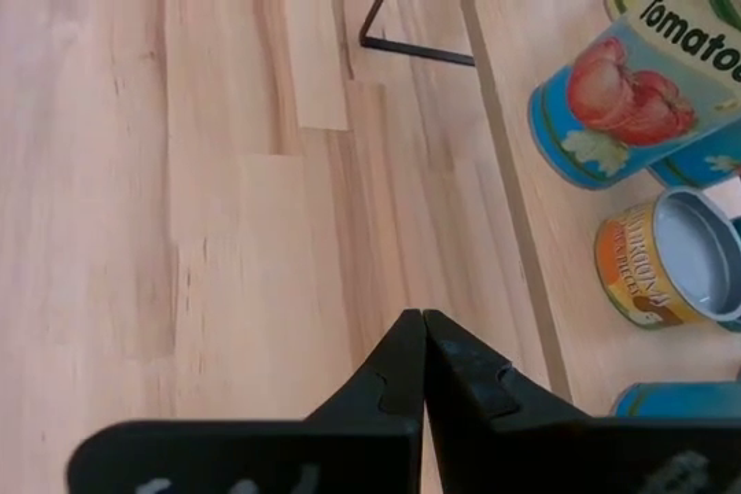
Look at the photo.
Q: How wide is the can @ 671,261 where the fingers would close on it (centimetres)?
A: About 7.1 centimeters
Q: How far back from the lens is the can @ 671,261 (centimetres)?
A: About 19.6 centimeters
